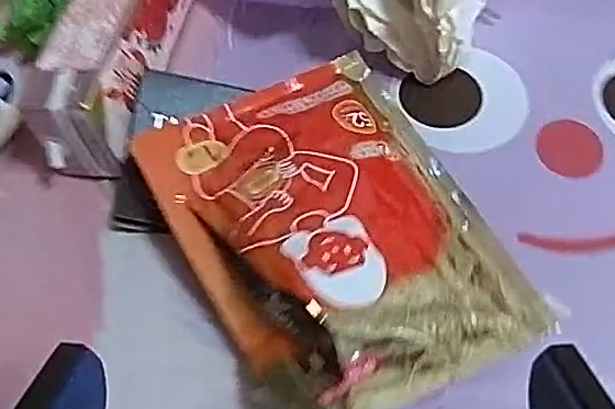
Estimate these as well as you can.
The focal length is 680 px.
[request] If you stood where the camera is, facing the same way, which way, right or left, would you turn your head to look straight at the dark flat packet near (x=163, y=124)? Answer in JSON.
[reply] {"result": "left"}
[request] If you kept only the pixel columns with index above width / 2, would the dark flat packet near (x=163, y=124) still be visible? Answer in JSON.
[reply] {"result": "no"}
